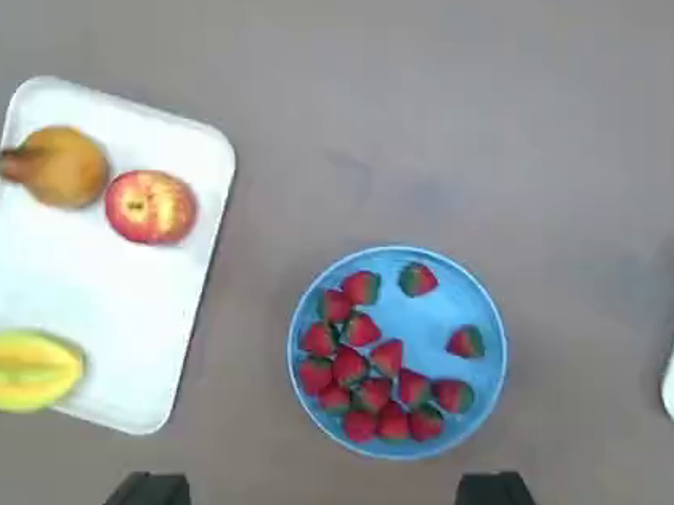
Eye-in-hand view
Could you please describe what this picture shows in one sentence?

The picture shows a greyish-brown surface from above, with a round blue plate of red strawberries near the middle and a white tray on the left holding a red and yellow apple, a brownish pear-like fruit and a yellow fruit-like item, while two dark gripper tips show at the bottom edge.

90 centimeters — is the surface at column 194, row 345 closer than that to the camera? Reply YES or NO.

YES

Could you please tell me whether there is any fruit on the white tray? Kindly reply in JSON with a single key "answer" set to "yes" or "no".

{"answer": "yes"}

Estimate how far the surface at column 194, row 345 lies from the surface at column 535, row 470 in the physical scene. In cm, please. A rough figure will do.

35

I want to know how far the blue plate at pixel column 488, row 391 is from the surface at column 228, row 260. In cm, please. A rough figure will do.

27

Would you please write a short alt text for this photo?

A blue plate of strawberries beside a white tray holding other fruit, seen from above.

